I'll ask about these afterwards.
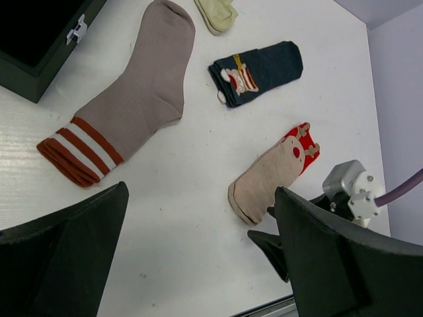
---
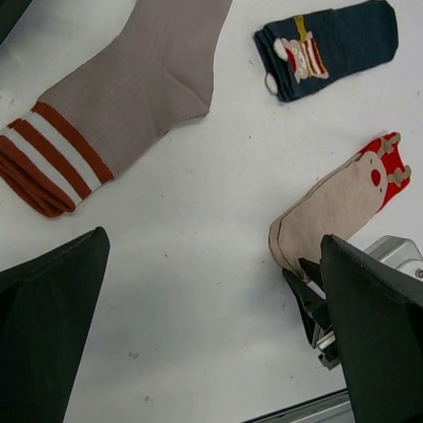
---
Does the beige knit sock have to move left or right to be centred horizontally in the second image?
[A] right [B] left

[B] left

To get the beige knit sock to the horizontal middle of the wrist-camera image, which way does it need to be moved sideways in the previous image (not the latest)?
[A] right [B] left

[A] right

